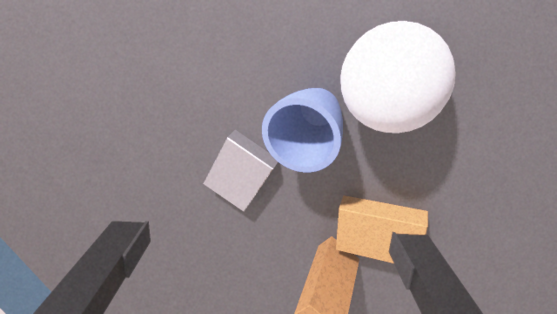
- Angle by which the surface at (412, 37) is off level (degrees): 62°
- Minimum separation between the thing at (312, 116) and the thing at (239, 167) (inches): 1.6 in
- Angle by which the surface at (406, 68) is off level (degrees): 30°
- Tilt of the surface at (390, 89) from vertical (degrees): 81°
